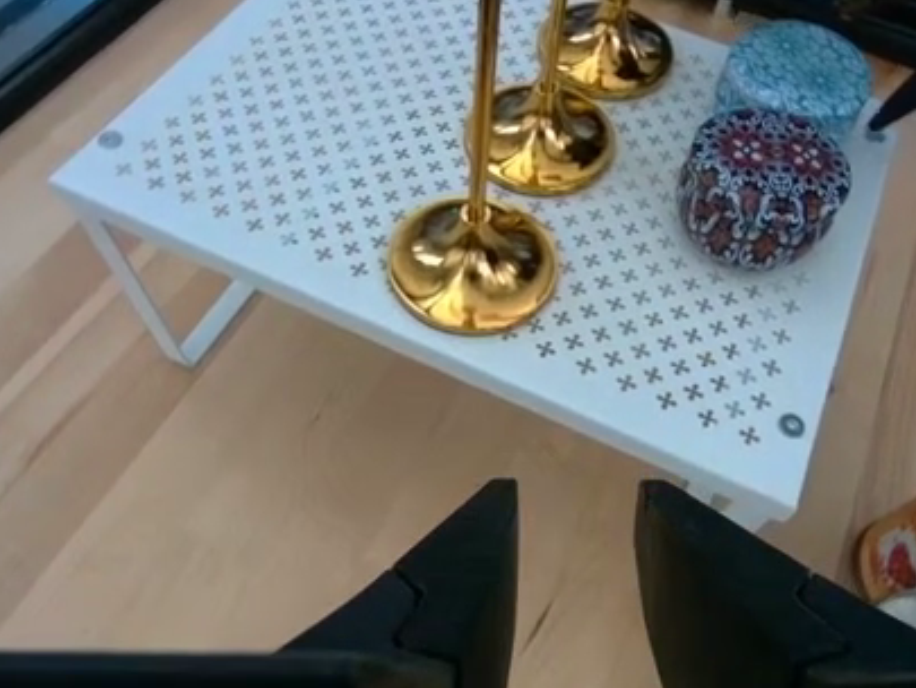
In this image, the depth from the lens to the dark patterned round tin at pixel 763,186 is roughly 11 inches.
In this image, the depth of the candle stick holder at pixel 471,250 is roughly 11 inches.
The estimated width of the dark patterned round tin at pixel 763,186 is 2 inches.
